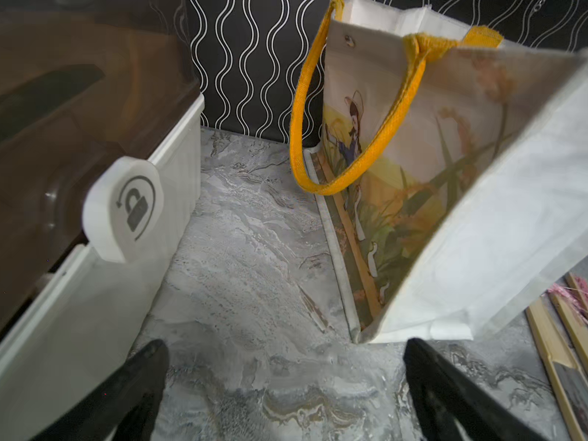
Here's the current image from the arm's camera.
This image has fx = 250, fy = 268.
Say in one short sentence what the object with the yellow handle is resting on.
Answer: The bag with the yellow handle is resting on a grey marbled surface.
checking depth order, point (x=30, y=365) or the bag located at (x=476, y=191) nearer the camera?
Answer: Point (x=30, y=365)
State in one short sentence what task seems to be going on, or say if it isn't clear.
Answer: The gripper is open and holding nothing, facing a bag, but the exact task isn't clear.
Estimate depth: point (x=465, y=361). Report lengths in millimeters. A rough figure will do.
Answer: 267 millimeters
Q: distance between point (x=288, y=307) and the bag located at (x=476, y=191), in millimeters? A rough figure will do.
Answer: 191 millimeters
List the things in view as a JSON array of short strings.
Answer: ["paper bag with a yellow handle", "white knob with a padlock symbol", "white and brown appliance or container", "grey marbled surface", "black wall with white wavy lines", "wooden strips", "dark gripper fingers"]
